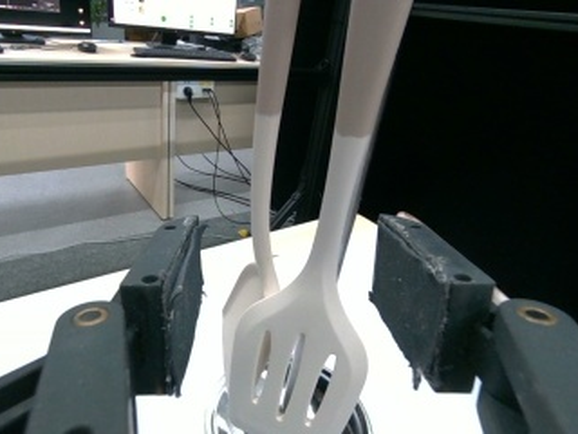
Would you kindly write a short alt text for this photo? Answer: Two pale kitchen utensils stand on a white table between the open jaws of a robot gripper, with an office desk behind.
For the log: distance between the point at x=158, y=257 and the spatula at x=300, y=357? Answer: About 164 mm.
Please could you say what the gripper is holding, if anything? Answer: Nothing; its jaws are open
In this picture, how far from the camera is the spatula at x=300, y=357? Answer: About 224 mm.
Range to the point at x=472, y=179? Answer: About 1270 mm.
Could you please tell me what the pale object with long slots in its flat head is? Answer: A slotted spatula
